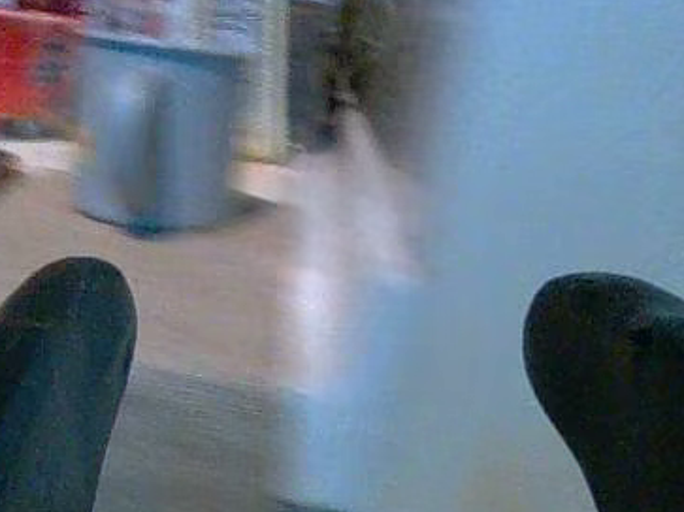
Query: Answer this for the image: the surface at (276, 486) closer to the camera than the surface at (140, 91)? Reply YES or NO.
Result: YES.
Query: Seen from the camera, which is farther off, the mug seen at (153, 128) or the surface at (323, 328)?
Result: The mug seen at (153, 128).
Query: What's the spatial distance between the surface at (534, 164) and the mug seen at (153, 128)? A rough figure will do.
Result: 176 millimeters.
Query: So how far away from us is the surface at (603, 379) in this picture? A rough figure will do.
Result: 89 millimeters.
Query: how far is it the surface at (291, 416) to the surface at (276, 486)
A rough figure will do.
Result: 22 millimeters.
